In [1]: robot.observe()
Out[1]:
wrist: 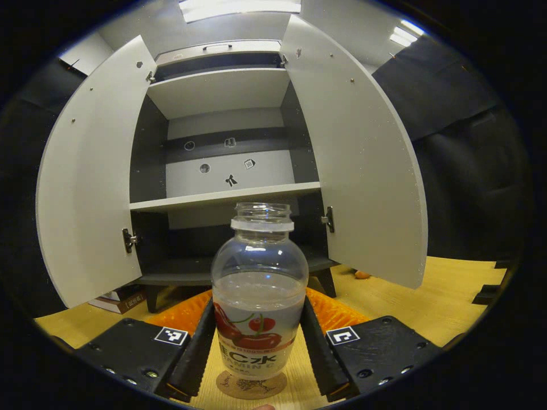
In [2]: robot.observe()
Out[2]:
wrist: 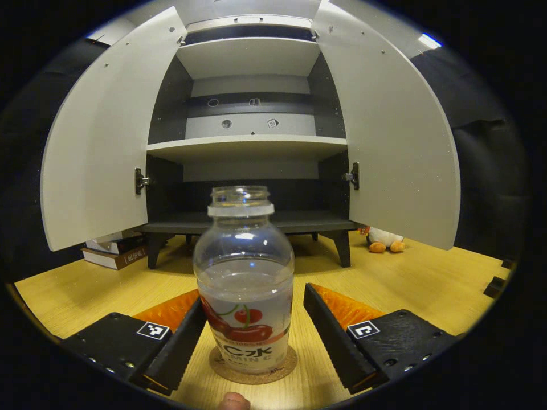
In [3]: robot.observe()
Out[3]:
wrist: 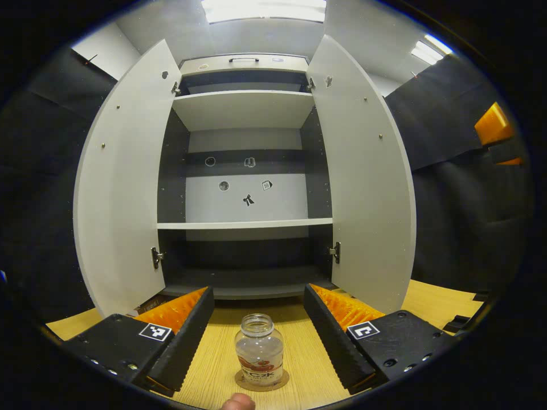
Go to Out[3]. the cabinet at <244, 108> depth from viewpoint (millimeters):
544
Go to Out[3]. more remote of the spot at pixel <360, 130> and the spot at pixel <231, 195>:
spot at pixel <231, 195>
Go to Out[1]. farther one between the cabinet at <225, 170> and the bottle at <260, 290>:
cabinet
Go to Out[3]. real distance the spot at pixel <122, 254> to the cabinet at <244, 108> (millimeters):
590
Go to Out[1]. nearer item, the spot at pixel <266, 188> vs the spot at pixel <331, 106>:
spot at pixel <331, 106>
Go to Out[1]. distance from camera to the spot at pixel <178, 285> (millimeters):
323
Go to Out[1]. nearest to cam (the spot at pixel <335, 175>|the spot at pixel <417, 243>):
spot at pixel <417, 243>
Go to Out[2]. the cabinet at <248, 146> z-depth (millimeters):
367
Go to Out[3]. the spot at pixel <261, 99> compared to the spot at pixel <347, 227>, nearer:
spot at pixel <347, 227>
